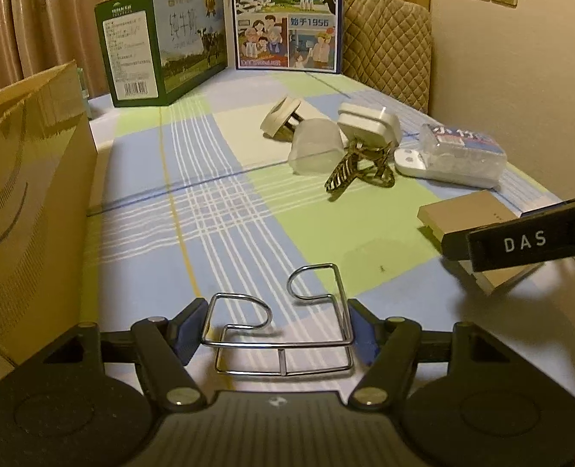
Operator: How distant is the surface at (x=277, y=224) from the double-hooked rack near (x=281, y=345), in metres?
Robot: 0.111 metres
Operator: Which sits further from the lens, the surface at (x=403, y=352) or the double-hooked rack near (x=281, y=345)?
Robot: The double-hooked rack near (x=281, y=345)
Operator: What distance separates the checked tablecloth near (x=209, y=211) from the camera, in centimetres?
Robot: 25.9 centimetres
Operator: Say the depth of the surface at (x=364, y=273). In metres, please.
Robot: 0.207 metres
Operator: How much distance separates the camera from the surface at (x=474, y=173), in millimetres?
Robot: 266 millimetres
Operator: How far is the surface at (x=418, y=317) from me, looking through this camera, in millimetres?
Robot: 178 millimetres
